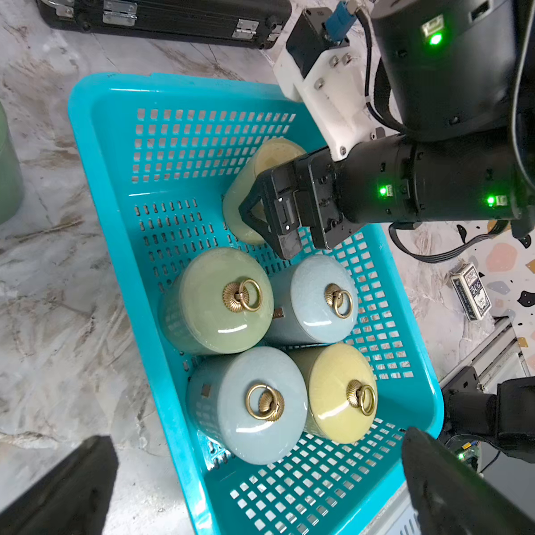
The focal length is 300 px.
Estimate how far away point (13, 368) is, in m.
0.229
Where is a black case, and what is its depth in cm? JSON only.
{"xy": [236, 23], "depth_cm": 37.6}
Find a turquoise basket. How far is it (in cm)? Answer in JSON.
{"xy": [167, 132], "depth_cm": 25.4}
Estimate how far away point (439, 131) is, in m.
0.144
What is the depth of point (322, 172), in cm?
21.8
